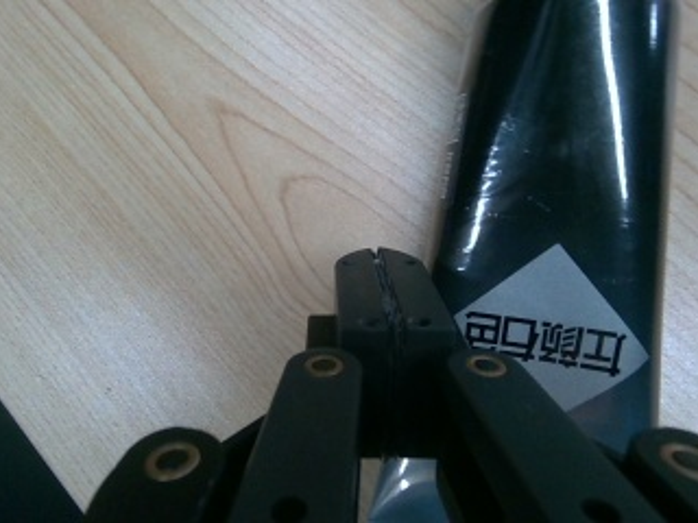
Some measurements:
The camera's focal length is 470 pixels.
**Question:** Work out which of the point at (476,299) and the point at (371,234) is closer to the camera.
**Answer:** The point at (476,299)

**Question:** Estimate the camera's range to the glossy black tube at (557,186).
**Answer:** 3.1 inches

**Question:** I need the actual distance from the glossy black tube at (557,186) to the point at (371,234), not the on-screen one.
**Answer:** 2.1 inches

